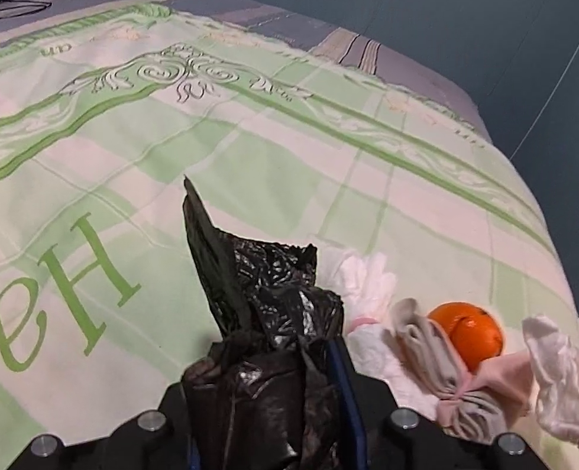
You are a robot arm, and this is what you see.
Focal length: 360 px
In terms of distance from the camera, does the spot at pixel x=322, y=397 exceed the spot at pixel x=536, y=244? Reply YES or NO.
NO
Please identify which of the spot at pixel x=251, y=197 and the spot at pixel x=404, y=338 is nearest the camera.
The spot at pixel x=404, y=338
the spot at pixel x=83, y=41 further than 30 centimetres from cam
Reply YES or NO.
YES
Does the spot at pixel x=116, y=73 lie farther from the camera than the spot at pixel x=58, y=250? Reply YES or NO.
YES
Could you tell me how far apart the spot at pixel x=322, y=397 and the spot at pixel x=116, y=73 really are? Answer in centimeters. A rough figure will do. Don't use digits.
Forty-seven centimetres
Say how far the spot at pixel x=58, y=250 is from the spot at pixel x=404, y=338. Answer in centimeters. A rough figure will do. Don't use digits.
Twenty-one centimetres
